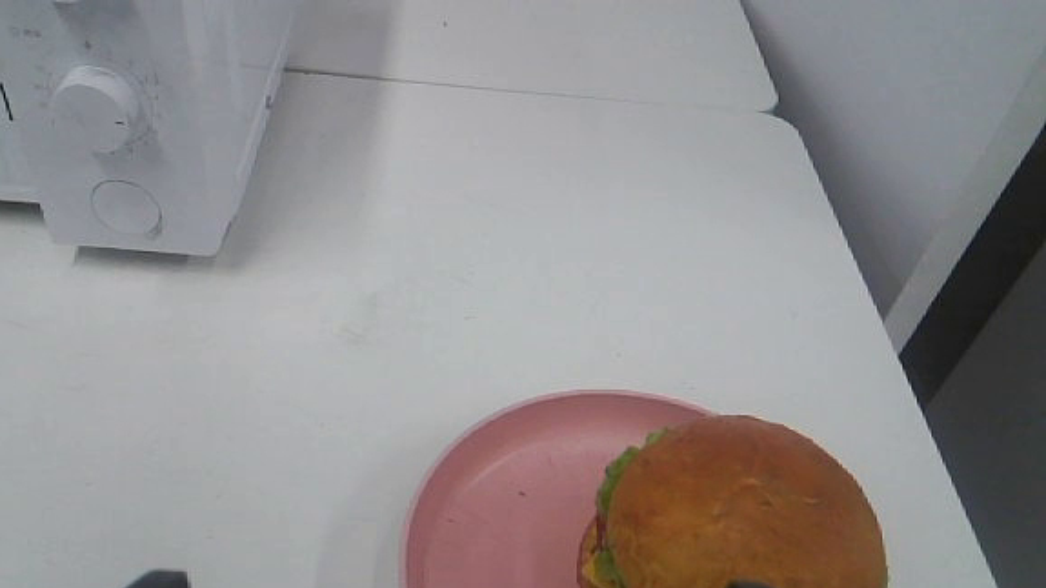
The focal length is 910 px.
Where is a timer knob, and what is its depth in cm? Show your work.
Pixel: (97, 110)
Edge pixels: (80, 142), (119, 74)
Apparent span = sqrt((119 - 80)**2 + (142 - 74)**2) = 78 px
True span ~ 3.8 cm
Depth = focal length * true span / apparent span = 910 * 3.8 / 78 = 44.3 cm
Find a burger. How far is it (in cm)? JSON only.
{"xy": [724, 499], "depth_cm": 31.8}
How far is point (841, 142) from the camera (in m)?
0.71
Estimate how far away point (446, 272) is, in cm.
54.6
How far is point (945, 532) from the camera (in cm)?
43.9
